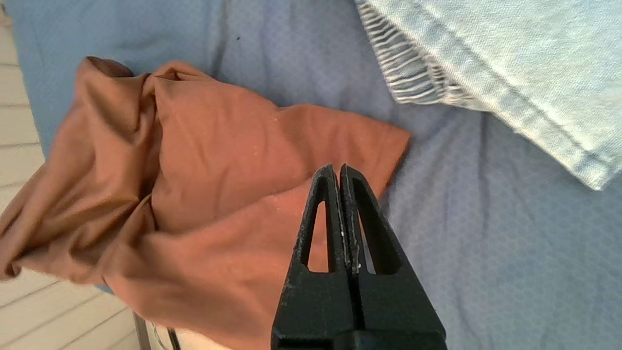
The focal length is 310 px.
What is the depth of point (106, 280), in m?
0.292
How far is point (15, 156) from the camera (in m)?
1.002
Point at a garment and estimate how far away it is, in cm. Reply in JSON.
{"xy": [515, 59], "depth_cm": 17.8}
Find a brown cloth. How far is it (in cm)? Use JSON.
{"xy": [156, 210], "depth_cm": 32.0}
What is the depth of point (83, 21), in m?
0.386
